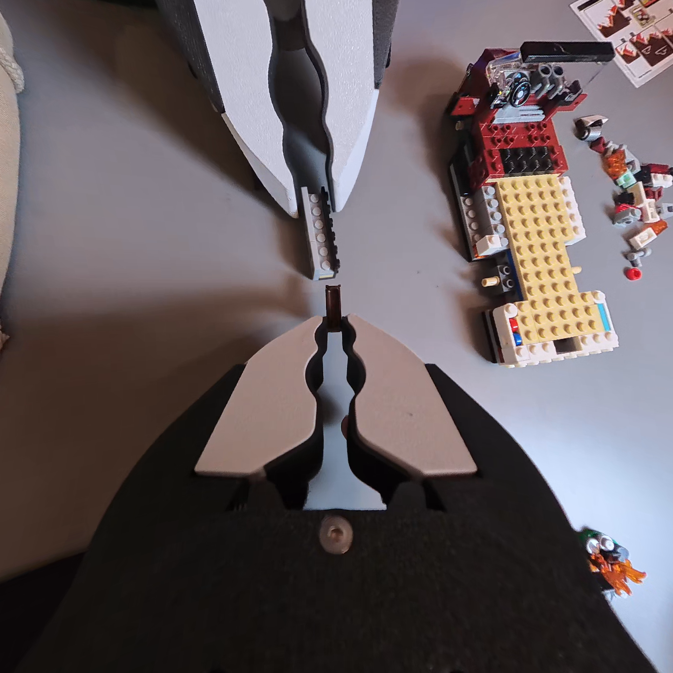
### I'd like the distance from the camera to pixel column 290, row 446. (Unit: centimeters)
6.9 centimeters

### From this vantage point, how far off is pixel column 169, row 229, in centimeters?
15.9 centimeters

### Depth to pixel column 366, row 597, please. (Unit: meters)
0.043 meters

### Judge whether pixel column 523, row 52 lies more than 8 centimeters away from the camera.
yep

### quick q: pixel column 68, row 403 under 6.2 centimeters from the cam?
nope

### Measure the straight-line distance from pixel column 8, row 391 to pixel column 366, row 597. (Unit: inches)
7.5 inches

